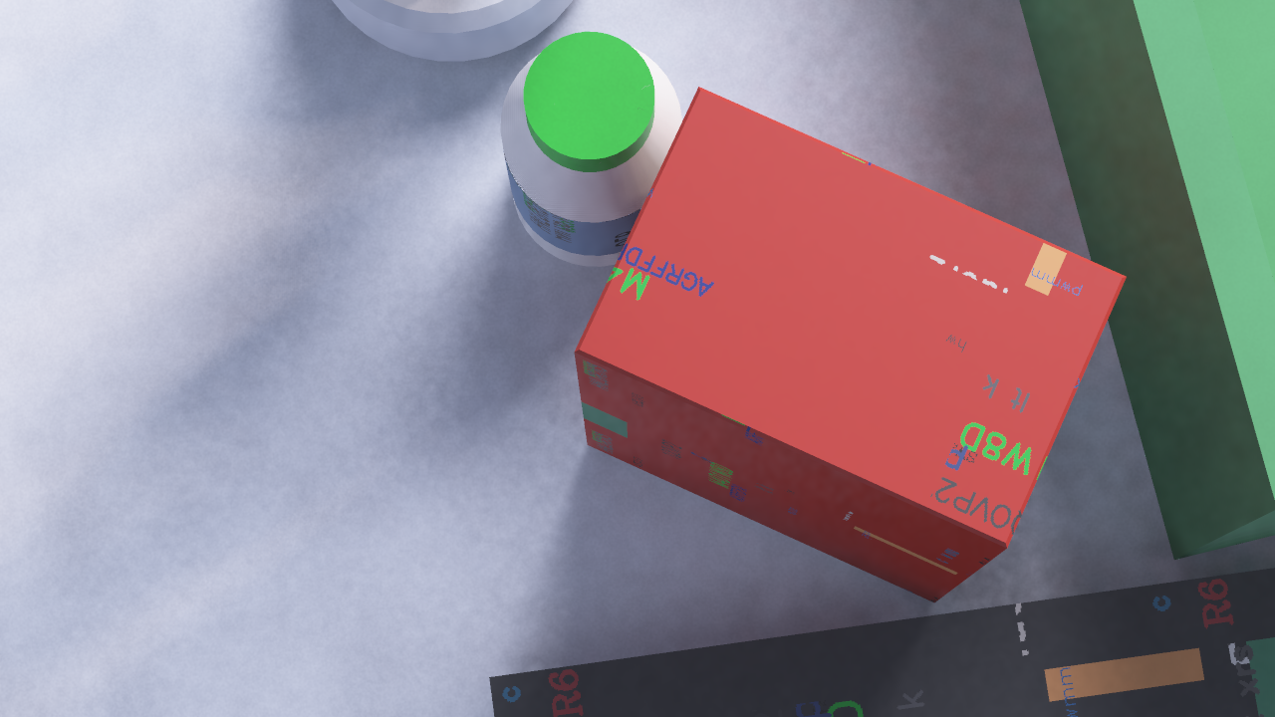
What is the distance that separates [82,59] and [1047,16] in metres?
0.250

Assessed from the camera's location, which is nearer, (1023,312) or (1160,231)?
(1023,312)

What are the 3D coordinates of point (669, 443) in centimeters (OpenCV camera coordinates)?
(0.7, 2.0, 66.2)

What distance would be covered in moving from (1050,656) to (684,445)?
11.7 centimetres

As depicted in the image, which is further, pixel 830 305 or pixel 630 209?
pixel 630 209

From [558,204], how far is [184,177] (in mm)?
121

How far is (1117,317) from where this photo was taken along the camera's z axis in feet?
2.391

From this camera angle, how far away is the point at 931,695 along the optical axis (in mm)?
704

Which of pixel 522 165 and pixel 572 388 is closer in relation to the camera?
pixel 522 165

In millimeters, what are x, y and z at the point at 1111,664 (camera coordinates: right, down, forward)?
(116, 75, 705)

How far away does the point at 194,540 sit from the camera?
733mm

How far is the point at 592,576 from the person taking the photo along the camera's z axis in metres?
0.731

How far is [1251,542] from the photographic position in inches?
28.83

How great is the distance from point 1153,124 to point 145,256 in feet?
0.868

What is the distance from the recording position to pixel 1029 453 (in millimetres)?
587

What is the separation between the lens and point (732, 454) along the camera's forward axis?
632 mm

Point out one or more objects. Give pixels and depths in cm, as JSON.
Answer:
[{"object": "box", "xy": [837, 350], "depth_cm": 59.0}]

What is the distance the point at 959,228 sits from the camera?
0.594 meters
